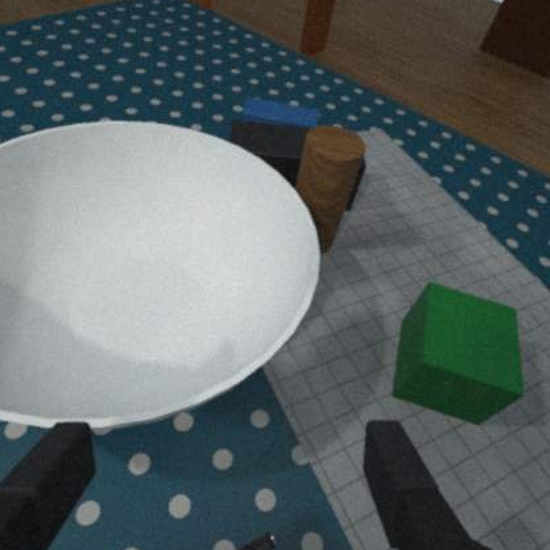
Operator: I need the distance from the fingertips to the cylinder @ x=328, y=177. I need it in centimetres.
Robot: roughly 18.2 cm
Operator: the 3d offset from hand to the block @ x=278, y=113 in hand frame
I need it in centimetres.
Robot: right 2.1 cm, up 13.7 cm, forward 29.6 cm
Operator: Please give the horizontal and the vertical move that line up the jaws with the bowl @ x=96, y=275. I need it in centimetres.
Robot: left 9.8 cm, up 1.7 cm
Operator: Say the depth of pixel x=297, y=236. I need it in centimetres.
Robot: roughly 22.2 cm
